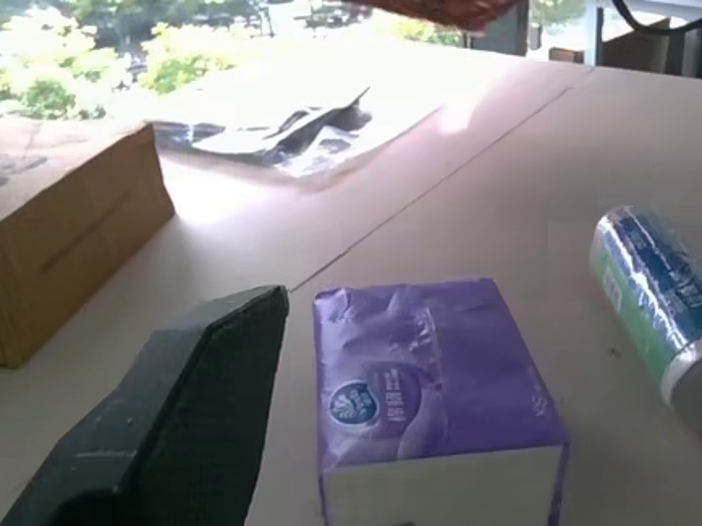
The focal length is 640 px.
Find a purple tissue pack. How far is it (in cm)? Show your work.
Location: (442, 436)
Endpoints: (320, 429), (559, 414)
Size in the image = √((559 − 320)² + (429 − 414)²) = 239 px
Actual size ≈ 8.1 cm
Distance = focal length × actual size / size in the image = 640 × 8.1 / 239 = 21.7 cm
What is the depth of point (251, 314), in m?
0.086
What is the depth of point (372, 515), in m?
0.208
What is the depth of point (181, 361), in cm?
6.8
